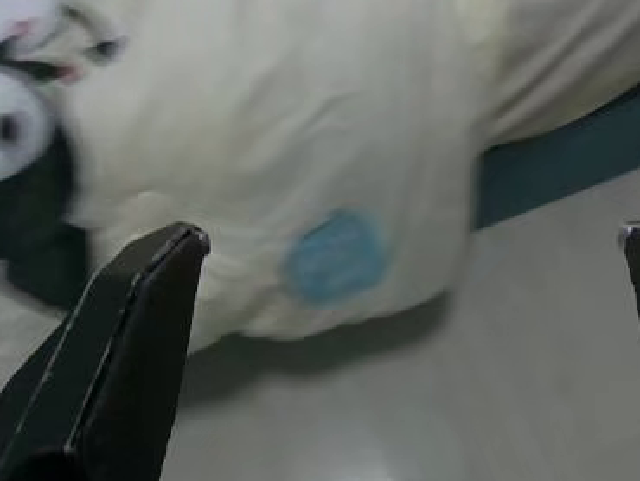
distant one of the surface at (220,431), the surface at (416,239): The surface at (220,431).
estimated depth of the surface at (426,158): 50.8 centimeters.
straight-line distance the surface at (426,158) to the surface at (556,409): 40.9 centimeters.
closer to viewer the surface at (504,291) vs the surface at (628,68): The surface at (628,68).
